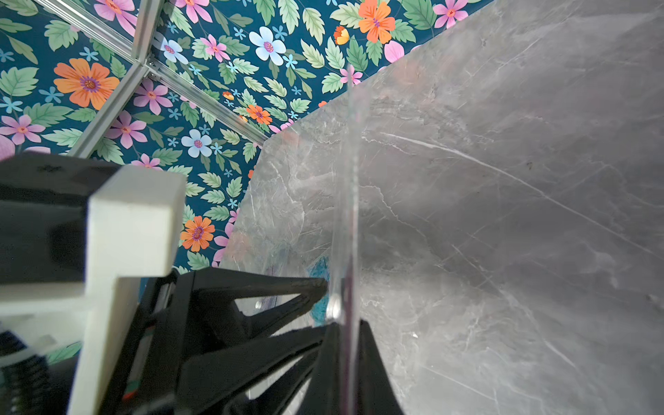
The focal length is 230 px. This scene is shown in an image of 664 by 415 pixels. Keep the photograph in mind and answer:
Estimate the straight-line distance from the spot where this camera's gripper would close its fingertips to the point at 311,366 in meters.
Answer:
0.048

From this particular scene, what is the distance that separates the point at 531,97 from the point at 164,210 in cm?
35.9

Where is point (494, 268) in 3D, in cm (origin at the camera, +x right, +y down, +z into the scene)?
(15.1, 6.2, 23.1)

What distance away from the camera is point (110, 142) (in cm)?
62.0

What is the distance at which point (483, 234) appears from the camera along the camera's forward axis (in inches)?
9.82

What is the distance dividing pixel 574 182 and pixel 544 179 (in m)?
0.021

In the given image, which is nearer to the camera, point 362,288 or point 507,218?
point 507,218

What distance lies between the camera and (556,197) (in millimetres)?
219

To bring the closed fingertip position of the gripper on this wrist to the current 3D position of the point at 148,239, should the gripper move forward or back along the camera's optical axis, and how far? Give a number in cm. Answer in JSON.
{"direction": "back", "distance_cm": 1.9}

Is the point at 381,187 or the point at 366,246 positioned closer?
the point at 366,246

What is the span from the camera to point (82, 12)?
573 mm

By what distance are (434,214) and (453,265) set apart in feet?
0.214

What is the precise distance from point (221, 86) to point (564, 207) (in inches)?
33.30

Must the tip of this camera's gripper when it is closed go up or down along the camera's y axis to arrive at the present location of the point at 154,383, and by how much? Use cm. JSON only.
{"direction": "down", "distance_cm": 2.2}

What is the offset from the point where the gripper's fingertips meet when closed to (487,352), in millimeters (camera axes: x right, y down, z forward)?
(130, 77, 115)

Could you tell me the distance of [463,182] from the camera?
0.942ft

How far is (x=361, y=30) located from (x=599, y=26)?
14.17 inches

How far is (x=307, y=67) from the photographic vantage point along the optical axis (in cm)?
59.1

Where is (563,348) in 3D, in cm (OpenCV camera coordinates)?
(17.2, 10.7, 18.0)

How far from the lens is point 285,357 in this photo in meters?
0.122

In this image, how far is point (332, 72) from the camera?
0.580 meters

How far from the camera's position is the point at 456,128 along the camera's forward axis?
12.82 inches

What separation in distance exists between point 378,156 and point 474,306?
0.849 feet

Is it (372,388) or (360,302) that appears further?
(360,302)

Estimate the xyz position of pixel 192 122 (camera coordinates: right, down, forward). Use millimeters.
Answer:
(-499, -245, 768)

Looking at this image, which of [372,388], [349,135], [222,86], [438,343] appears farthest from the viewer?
[222,86]

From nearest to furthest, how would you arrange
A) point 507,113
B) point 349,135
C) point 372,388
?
point 372,388 < point 507,113 < point 349,135
